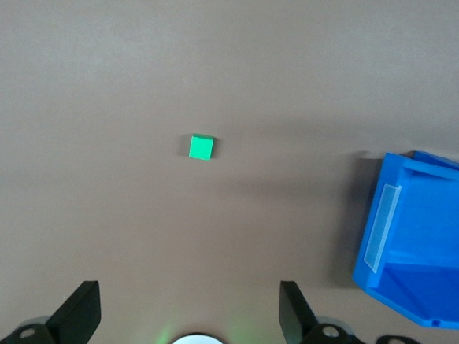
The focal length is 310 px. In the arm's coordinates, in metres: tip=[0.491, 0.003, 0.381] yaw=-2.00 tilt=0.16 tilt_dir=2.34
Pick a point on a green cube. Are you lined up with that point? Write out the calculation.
Green cube: pixel (201, 147)
Going straight down, the gripper lands at: (216, 169)
Offset right in the picture ≈ -0.022 m
Offset up in the picture ≈ 0.043 m
Picture right, in the arm's axes = (cos(yaw), sin(yaw)) = (cos(-2.00), sin(-2.00)) = (-0.416, -0.909)
Picture up, in the arm's axes = (-sin(yaw), cos(yaw)) = (0.909, -0.416)
Move = offset right × picture right + offset up × picture up = -0.022 × (-0.416, -0.909) + 0.043 × (0.909, -0.416) = (0.048, 0.002) m
New position = tip + move = (0.491, 0.003) + (0.048, 0.002) = (0.539, 0.005) m
Distance to move = √(0.048² + 0.002²) = 0.048 m
Lined up (within 0.02 m)? 0.048 ≥ 0.02, so no
